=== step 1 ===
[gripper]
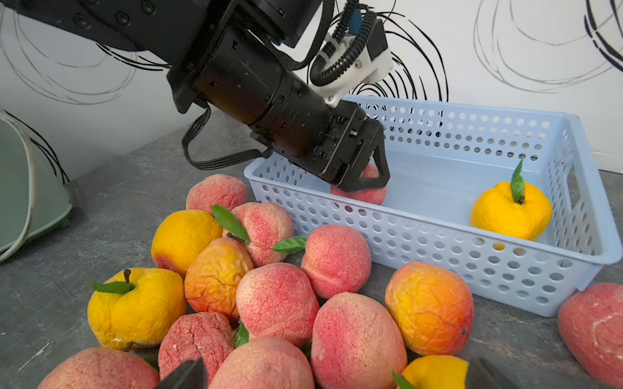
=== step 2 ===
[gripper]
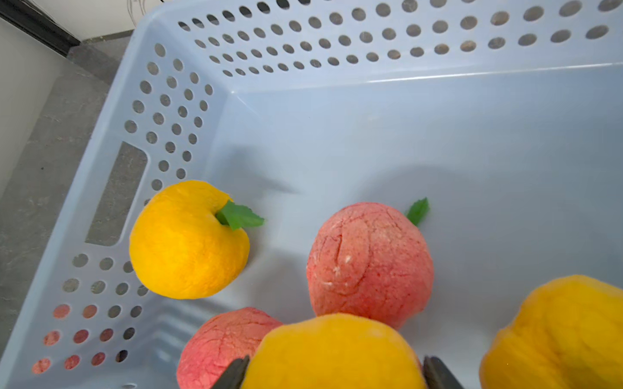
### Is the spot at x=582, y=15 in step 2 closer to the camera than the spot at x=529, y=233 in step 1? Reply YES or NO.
YES

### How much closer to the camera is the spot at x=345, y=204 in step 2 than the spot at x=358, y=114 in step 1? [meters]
0.054

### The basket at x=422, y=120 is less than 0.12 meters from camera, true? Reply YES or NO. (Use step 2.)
NO

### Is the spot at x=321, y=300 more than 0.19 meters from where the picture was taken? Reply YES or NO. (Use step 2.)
NO

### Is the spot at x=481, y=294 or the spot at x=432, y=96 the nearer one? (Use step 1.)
spot at x=481, y=294

